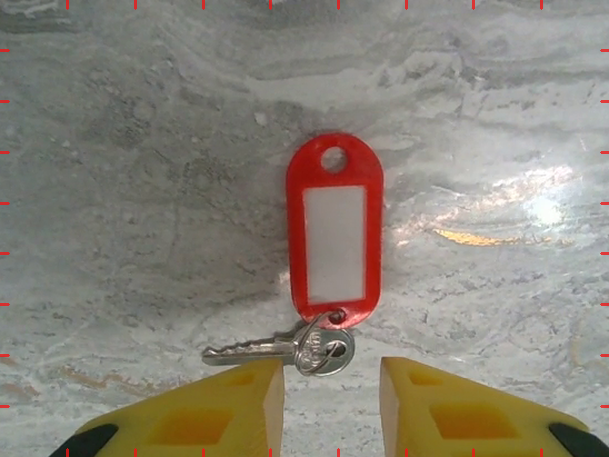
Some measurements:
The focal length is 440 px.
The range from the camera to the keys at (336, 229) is ten centimetres.
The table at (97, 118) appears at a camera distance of nine centimetres.
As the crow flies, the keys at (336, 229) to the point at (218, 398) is five centimetres.
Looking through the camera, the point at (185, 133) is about nine centimetres away.
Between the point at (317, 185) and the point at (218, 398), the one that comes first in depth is the point at (218, 398).
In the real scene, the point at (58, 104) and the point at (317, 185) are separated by six centimetres, point to point.
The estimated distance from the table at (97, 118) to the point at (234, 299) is five centimetres.
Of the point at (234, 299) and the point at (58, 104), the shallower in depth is the point at (58, 104).
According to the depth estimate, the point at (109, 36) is nine centimetres from the camera.
